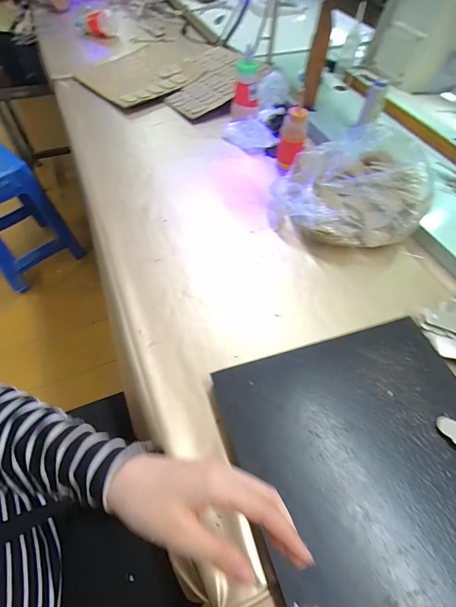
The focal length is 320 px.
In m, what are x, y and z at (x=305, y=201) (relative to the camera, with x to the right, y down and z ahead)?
(0.138, -0.182, 0.576)

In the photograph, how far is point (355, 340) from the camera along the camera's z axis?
443mm

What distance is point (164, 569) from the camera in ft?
1.509

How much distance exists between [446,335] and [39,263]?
1.376m

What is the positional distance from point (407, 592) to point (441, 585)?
34 mm

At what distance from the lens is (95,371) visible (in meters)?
1.175

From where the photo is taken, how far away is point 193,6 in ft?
3.201

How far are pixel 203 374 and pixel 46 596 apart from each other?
289 millimetres

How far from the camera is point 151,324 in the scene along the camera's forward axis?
1.559ft

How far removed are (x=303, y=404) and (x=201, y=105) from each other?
73.7cm

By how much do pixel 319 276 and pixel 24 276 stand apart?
1208 millimetres

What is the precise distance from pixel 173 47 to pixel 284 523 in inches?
44.77

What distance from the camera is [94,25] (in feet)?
3.185

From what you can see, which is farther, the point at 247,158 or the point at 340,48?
the point at 340,48

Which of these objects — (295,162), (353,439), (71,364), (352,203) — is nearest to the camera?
(353,439)

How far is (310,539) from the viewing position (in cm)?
32.3

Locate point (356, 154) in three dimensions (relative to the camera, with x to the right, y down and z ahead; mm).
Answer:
(225, -260, 565)

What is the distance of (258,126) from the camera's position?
705 millimetres

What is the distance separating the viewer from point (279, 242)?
564 mm

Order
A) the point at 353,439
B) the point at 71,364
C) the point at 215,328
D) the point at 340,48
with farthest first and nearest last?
the point at 71,364 → the point at 340,48 → the point at 215,328 → the point at 353,439

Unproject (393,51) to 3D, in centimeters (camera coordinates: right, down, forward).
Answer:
(40.2, -61.1, 78.5)

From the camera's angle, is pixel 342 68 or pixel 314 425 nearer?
pixel 314 425

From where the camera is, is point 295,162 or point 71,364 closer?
point 295,162
